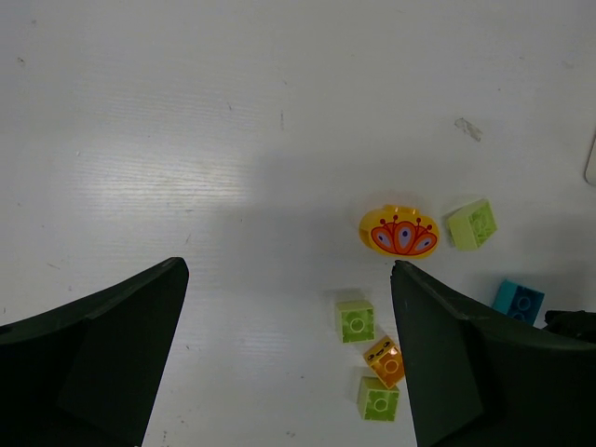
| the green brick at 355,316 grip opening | 3.5 centimeters |
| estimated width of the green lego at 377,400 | 3.6 centimeters |
